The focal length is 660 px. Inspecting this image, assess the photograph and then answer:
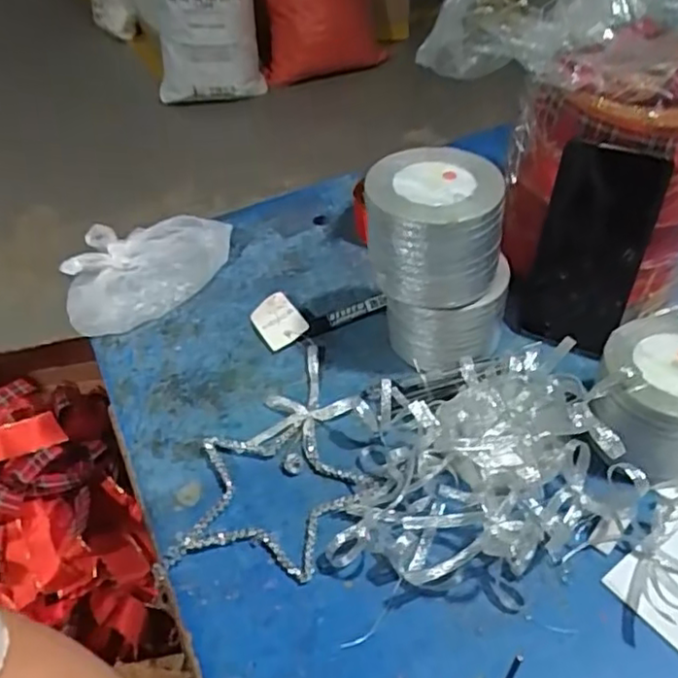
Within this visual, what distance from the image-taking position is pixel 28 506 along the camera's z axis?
2.553ft

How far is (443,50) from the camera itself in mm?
510

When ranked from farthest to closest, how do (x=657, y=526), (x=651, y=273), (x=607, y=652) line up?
(x=651, y=273)
(x=657, y=526)
(x=607, y=652)

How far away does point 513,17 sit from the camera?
502mm

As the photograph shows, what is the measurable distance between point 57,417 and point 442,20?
1.985ft

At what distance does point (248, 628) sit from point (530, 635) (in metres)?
0.173

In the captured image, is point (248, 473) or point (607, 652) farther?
point (248, 473)

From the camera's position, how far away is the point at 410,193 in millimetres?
446

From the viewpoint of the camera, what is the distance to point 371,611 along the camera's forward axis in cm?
40.4

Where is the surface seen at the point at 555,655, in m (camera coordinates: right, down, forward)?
(0.127, 0.186, 0.378)

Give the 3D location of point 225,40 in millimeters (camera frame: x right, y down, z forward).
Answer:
(-379, -1002, 2241)

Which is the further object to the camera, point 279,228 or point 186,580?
point 279,228

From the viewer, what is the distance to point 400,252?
1.478 ft

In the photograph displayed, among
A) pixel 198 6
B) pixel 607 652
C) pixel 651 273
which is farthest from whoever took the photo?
pixel 198 6

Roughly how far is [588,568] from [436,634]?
0.348 feet

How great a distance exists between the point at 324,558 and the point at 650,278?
1.143 ft

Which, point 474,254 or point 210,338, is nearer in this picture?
point 474,254

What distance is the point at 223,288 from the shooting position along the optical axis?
636 mm

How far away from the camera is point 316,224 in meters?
0.689

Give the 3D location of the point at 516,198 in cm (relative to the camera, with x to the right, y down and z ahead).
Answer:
(15.8, -12.5, 58.4)

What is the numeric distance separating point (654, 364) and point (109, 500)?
64.3cm

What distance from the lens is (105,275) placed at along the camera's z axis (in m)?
0.635

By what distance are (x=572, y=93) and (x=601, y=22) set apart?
82 millimetres
